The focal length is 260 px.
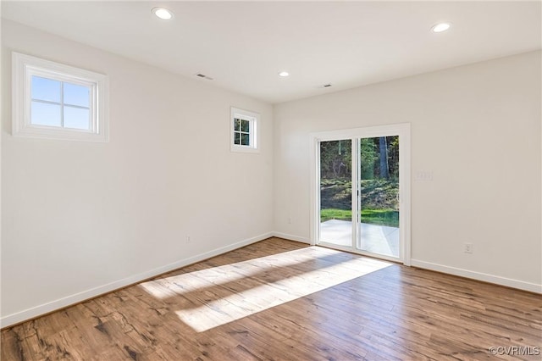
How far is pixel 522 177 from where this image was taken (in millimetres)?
3020

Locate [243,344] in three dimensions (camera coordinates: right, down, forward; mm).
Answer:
(-227, 1350, 2115)

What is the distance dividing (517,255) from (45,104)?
5499 mm

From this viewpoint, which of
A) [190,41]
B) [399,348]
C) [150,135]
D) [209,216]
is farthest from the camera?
[209,216]

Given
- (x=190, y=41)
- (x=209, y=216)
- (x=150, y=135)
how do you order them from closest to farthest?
(x=190, y=41), (x=150, y=135), (x=209, y=216)

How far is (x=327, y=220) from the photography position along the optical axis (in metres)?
4.88

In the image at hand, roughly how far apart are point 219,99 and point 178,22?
1.93m

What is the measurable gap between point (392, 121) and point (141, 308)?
13.5 feet

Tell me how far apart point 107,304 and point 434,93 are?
4.81 metres

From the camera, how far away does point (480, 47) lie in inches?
113

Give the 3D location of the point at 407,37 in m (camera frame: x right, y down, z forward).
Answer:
(1.41, -1.47, 2.65)

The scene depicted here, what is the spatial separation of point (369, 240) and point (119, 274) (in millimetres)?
3694

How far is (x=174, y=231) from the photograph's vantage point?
12.2ft

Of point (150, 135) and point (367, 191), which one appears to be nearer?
point (150, 135)

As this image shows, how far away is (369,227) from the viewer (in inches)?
170

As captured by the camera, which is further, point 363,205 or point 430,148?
point 363,205

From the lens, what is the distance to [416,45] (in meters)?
2.82

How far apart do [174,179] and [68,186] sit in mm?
1246

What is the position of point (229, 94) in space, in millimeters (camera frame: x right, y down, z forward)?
(-733, -1502, 4488)

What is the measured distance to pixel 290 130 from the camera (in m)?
5.21

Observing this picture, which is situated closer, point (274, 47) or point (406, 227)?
point (274, 47)

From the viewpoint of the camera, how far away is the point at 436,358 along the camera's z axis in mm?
1929

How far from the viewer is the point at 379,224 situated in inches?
166
